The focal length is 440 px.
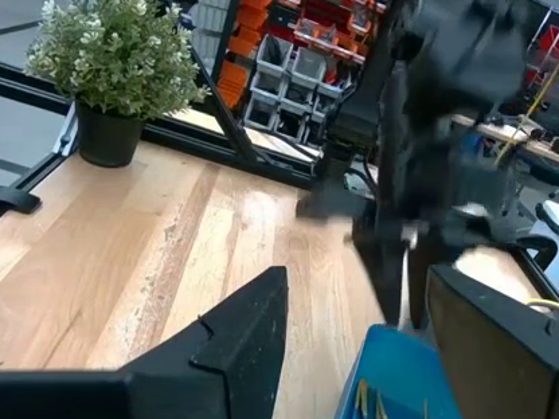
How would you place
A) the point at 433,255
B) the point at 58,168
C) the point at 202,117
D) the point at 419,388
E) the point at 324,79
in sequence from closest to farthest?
the point at 433,255
the point at 419,388
the point at 58,168
the point at 202,117
the point at 324,79

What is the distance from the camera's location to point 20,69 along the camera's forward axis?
71.1 centimetres

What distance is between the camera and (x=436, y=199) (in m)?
0.306

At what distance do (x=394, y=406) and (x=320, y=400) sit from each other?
75 mm

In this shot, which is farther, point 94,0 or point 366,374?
point 94,0

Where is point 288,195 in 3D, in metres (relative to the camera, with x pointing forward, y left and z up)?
(0.678, -0.015, 0.022)

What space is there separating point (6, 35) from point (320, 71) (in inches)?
87.96

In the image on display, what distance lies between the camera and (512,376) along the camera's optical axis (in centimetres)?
6.5

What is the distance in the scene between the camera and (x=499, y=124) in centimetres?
226.9

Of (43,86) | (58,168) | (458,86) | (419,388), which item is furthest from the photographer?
(43,86)

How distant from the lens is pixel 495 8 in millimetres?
272

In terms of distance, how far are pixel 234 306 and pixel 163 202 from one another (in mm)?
495

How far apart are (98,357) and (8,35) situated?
3.415m

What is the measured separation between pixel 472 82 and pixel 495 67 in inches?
0.78

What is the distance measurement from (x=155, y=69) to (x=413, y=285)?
1.195 feet

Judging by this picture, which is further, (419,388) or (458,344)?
(419,388)

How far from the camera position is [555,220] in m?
1.853

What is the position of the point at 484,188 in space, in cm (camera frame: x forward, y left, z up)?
(28.0, -13.8, 1.4)

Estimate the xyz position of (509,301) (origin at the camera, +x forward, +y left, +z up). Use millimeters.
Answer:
(79, -44, -17)

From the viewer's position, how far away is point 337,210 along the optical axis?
30.3cm

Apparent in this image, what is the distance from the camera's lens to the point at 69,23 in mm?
470

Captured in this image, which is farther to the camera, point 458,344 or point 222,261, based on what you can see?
point 222,261

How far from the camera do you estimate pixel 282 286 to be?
94 millimetres
